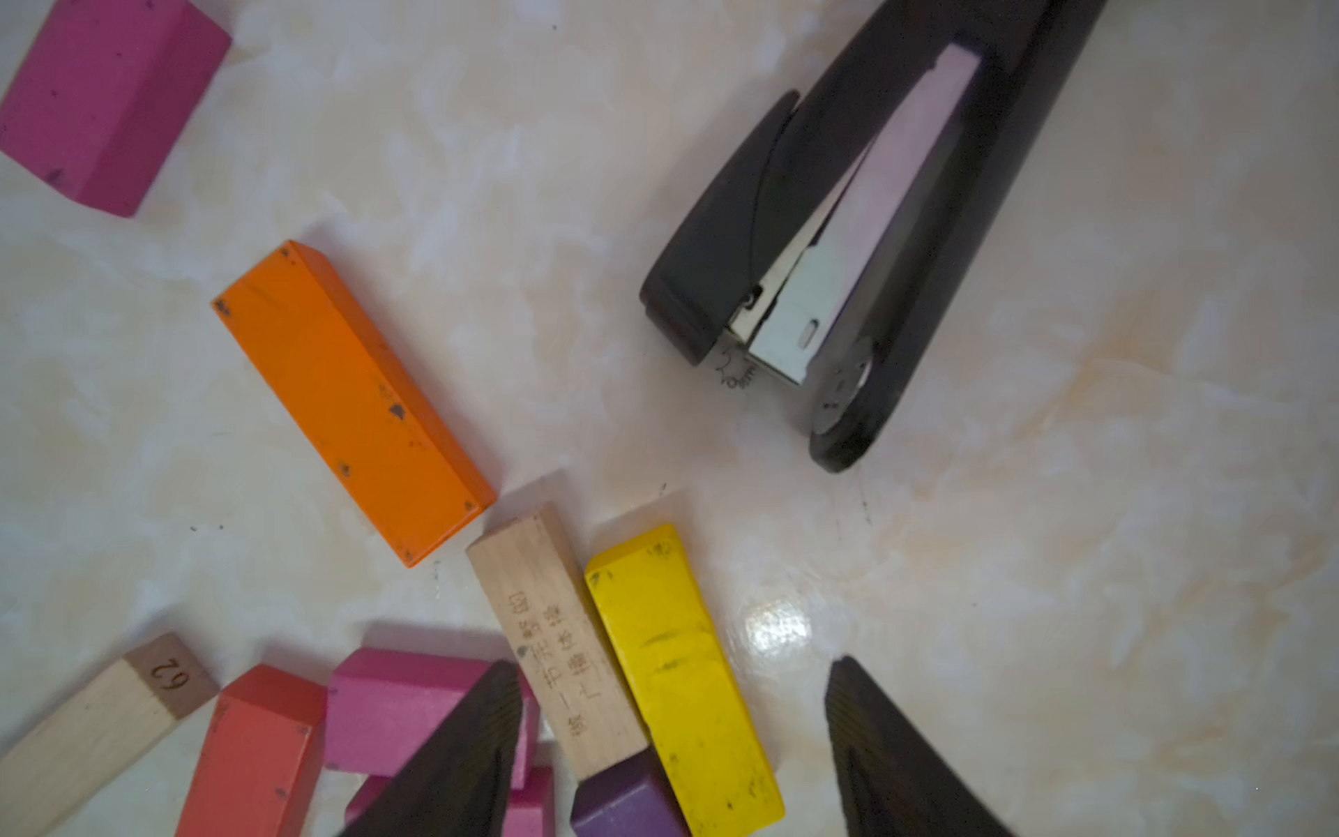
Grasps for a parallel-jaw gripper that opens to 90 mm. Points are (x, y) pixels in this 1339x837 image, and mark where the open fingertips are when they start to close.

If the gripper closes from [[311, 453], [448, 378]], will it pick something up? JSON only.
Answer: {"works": true}

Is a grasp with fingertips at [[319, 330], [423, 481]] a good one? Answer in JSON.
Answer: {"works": false, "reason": "too_narrow"}

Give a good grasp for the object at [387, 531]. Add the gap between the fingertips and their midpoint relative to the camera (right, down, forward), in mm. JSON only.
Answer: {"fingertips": [[305, 460], [439, 352]], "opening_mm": 52, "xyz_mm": [-89, -4, 143]}

